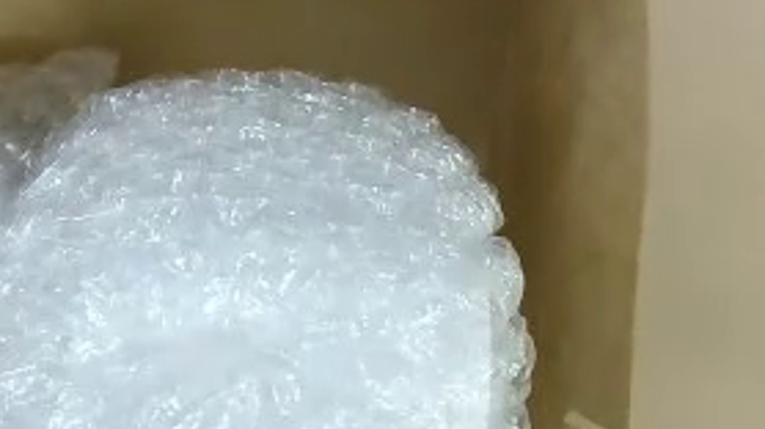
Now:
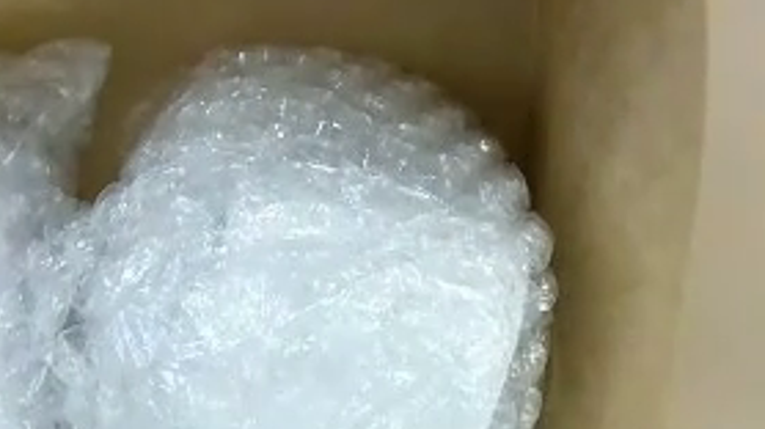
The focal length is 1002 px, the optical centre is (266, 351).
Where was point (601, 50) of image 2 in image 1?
[565, 44]
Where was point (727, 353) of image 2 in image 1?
[712, 335]
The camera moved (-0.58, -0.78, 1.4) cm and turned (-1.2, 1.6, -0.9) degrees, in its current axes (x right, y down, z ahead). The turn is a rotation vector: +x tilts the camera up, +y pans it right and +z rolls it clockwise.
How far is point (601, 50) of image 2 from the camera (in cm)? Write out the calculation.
Match in image 1: (565, 44)
Lens distortion: too large to triangulate
Depth by eye: about 15.5 cm
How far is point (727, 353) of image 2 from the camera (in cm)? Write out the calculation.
Match in image 1: (712, 335)
Lens distortion: too large to triangulate
Depth by eye: about 23.2 cm
